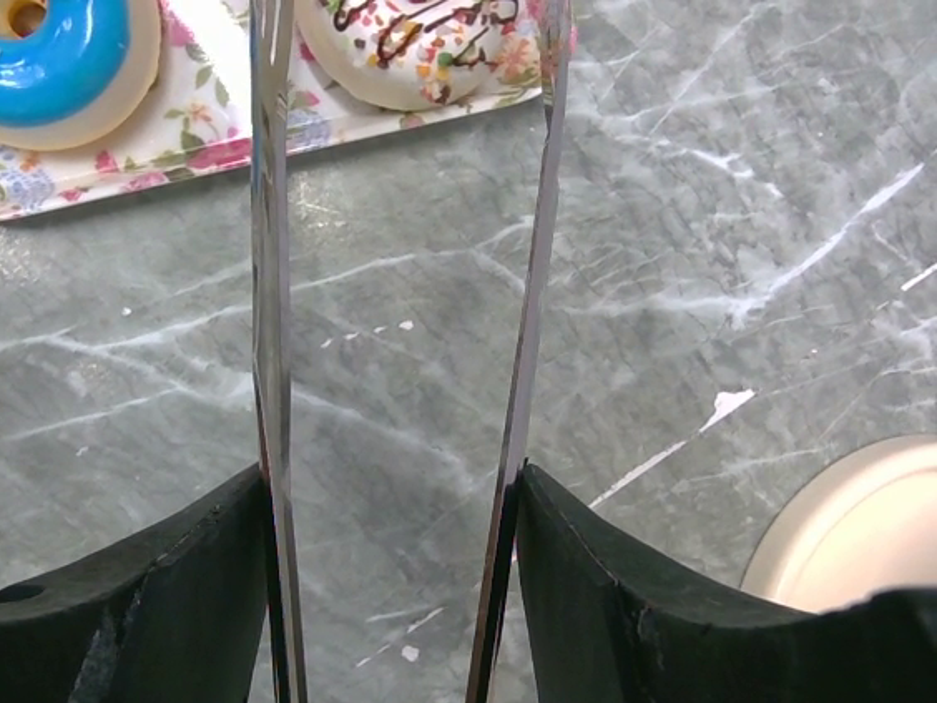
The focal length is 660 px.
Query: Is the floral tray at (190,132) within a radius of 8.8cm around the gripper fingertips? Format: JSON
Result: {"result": false}
